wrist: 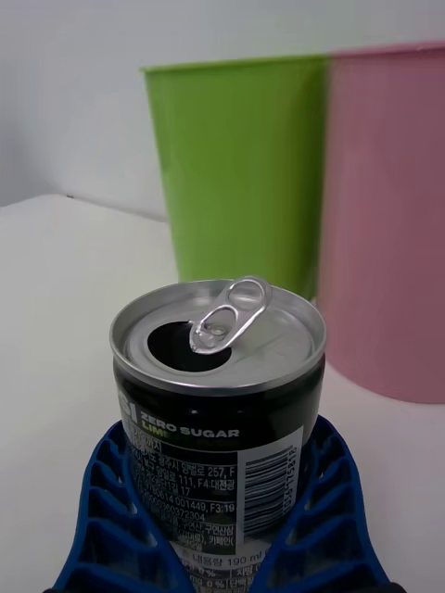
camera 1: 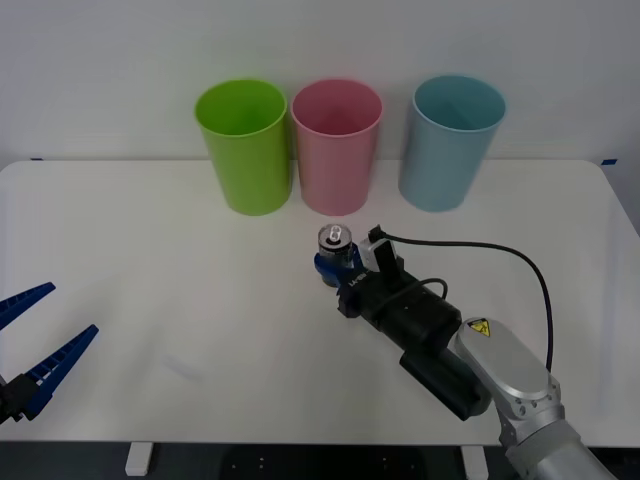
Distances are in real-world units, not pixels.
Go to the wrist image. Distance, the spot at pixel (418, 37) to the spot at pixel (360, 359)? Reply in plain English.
Around 26.5 cm.
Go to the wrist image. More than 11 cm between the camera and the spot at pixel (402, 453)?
Yes.
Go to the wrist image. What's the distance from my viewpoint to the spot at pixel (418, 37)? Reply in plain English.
That's 29.4 cm.
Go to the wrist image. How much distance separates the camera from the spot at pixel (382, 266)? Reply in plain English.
Looks like 22.9 cm.
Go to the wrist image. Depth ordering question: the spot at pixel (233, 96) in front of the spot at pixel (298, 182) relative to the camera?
Yes.
